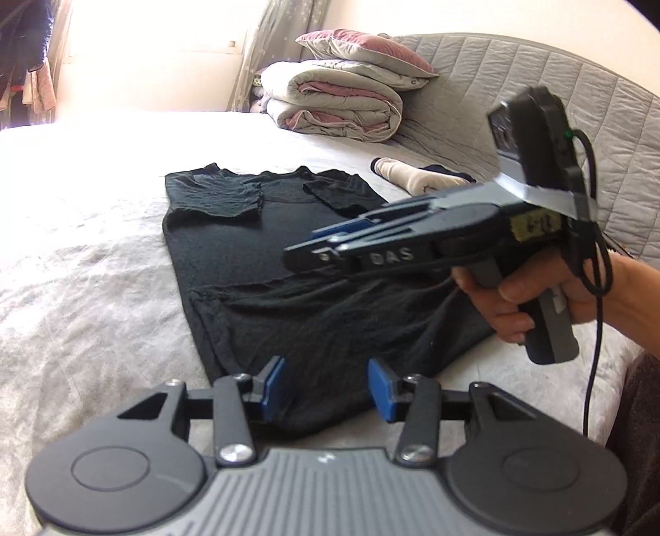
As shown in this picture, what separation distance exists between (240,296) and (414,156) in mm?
1037

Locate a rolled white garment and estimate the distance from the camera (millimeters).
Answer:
(417, 175), 580 millimeters

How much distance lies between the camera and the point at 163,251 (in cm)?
26.4

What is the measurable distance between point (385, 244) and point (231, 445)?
114mm

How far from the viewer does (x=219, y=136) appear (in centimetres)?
74.6

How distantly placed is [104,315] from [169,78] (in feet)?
8.10

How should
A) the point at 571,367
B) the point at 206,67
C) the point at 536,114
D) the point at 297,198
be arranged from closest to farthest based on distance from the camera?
the point at 536,114 < the point at 571,367 < the point at 297,198 < the point at 206,67

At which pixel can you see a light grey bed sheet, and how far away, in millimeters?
(90, 264), 222 millimeters

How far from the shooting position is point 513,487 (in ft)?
0.14

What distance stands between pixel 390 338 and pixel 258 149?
625mm

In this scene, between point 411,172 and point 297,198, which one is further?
point 411,172

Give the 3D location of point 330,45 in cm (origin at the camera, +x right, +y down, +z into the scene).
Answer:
(2.2, -110.8, 107.3)

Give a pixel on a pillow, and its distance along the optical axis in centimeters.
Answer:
(370,52), 89.6 centimeters

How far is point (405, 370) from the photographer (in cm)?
20.5

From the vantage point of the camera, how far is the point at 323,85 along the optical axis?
94.6cm

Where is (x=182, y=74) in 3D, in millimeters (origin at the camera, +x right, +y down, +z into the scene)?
(-1099, -1660, 1749)

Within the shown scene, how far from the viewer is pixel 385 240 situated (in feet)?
0.48

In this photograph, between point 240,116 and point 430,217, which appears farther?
point 240,116

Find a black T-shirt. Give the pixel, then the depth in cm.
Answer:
[264,264], 27.7 cm

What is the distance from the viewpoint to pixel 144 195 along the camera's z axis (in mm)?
358

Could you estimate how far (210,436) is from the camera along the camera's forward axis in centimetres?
14.0
